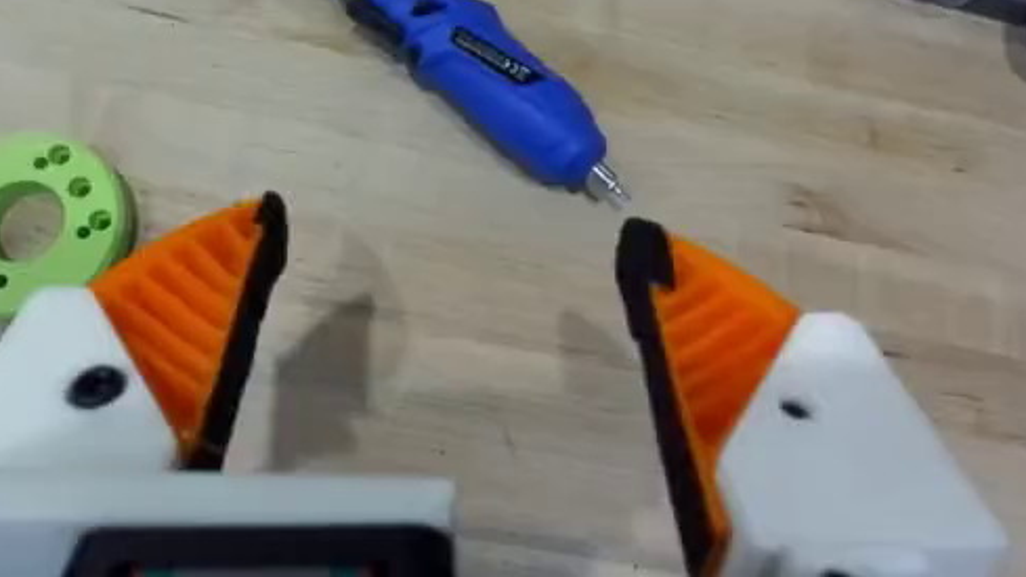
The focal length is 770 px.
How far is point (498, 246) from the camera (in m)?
0.39
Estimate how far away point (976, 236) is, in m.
0.43
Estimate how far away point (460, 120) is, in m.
0.41
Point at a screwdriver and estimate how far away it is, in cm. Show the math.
Pixel: (441, 28)
Edges: (431, 87), (499, 15)
Span in the image = √((499 − 431)² + (87 − 15)²) = 99 px
True span ≈ 5.0 cm
Distance from the camera = focal length × true span ÷ span in the image = 770 × 5.0 ÷ 99 = 38.9 cm
